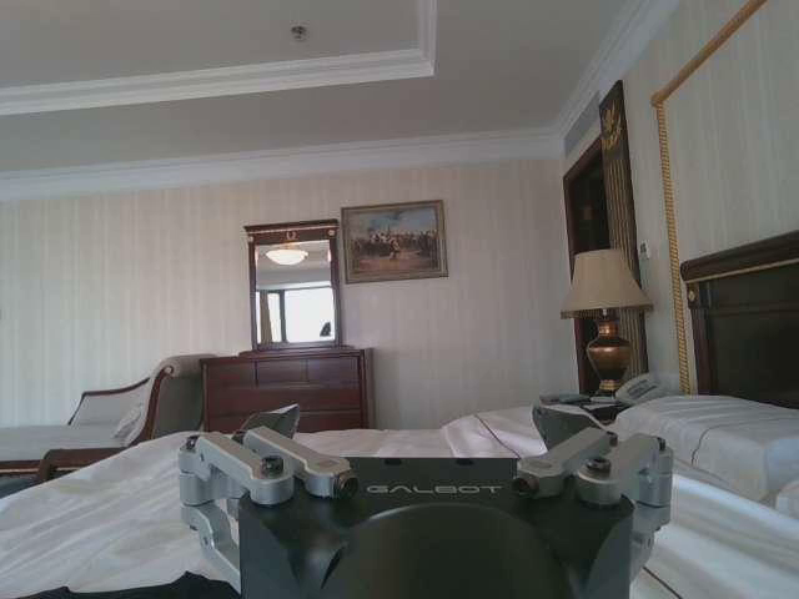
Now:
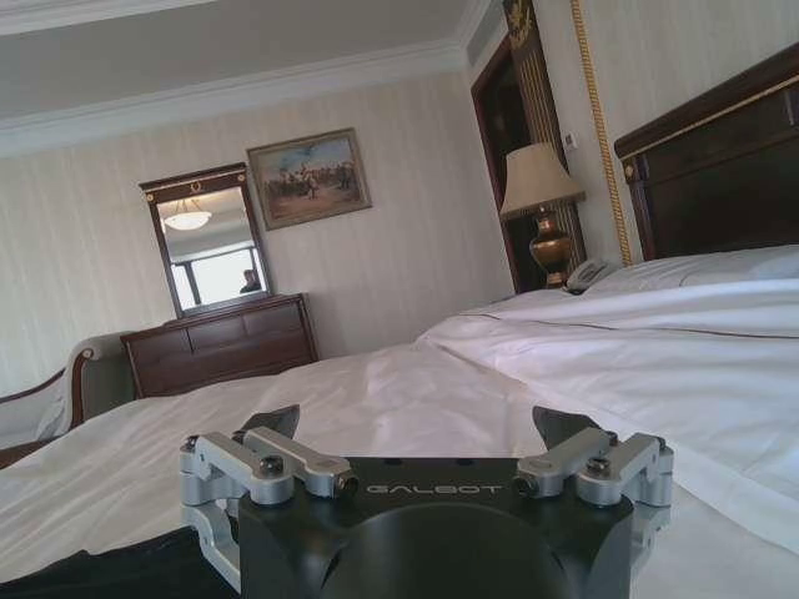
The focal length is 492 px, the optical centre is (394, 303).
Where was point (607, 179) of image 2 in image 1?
[674, 296]
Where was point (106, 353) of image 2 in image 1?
[184, 372]
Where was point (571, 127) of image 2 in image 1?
[646, 237]
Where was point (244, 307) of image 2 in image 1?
[310, 352]
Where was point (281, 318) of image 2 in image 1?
[341, 370]
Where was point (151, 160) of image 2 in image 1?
[259, 206]
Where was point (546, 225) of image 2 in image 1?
[606, 330]
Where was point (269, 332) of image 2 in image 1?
[327, 380]
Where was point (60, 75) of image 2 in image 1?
[199, 131]
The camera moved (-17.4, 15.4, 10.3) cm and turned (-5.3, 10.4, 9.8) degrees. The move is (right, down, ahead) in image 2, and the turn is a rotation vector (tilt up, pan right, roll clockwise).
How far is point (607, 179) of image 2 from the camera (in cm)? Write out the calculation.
In image 1: (674, 296)
Lens distortion: small
With the camera's turn undone = (674, 296) rotated by (5.3, -10.4, -9.8) degrees = (560, 216)
Shift in x = 560 − 607 = -47 px
Pixels from centre = 560 − 394 = 166 px
Depth = (focal length × move right − pixels from centre × move ahead) ÷ shift = (492 × (-17.4) − 166 × 10.3) ÷ (-47) = (-8560.8 − 1709.8) ÷ (-47) = -10270.6 ÷ (-47) = 218.5 cm
